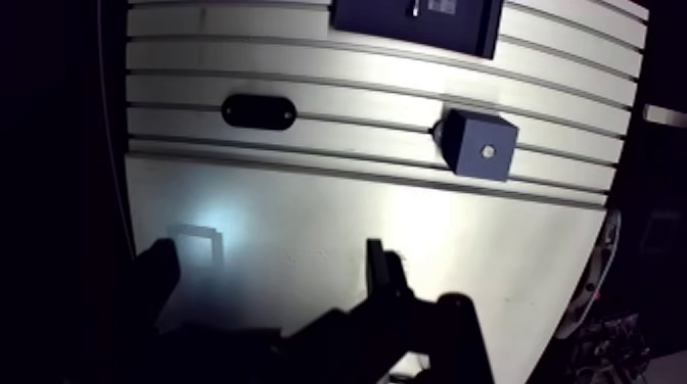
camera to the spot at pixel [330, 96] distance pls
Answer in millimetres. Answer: 512mm.
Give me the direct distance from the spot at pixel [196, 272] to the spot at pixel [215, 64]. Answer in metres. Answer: 0.338m.
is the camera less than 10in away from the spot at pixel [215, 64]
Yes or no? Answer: No.
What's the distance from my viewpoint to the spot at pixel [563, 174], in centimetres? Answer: 54.8cm.
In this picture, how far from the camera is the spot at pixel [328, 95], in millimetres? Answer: 512mm.
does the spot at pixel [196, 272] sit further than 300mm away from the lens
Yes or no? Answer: Yes.
